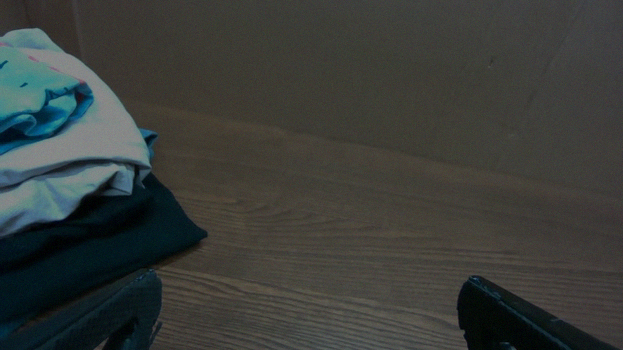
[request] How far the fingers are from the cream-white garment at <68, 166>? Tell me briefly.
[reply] approx 242 millimeters
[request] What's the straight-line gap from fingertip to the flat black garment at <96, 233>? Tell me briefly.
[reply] 244 millimeters away.
